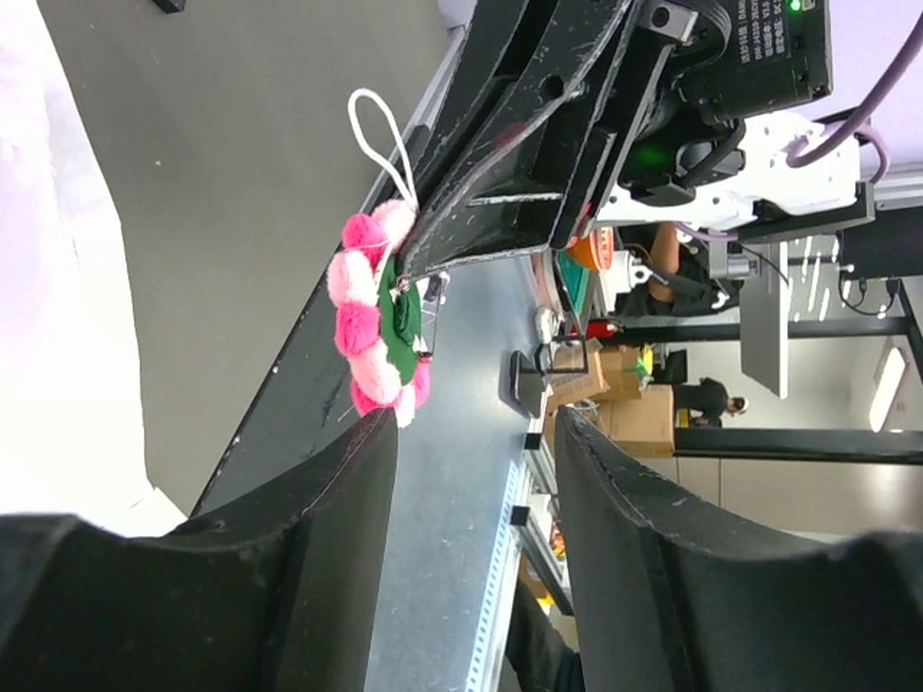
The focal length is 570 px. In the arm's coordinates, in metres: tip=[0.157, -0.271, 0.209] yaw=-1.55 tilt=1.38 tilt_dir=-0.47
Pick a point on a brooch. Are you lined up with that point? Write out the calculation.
Brooch: pixel (378, 329)
Spot straight below the gripper: (38, 428)
Error right in the image ≈ -0.006 m (as if seen from straight overhead; perspective puts the point's pixel right of the landing spot)
Error up in the image ≈ 0.025 m
Image right, in the arm's axes = (cos(yaw), sin(yaw)) = (cos(-1.55), sin(-1.55)) = (0.021, -1.000)
Image up, in the arm's axes = (-sin(yaw), cos(yaw)) = (1.000, 0.021)
Move = error right × image right + error up × image up = -0.006 × (0.021, -1.000) + 0.025 × (1.000, 0.021) = (0.025, 0.007) m
Target = tip + move = (0.157, -0.271) + (0.025, 0.007) = (0.182, -0.264) m
Distance to move = √(0.025² + 0.007²) = 0.026 m
Lined up (within 0.02 m)? 0.026 ≥ 0.02, so no
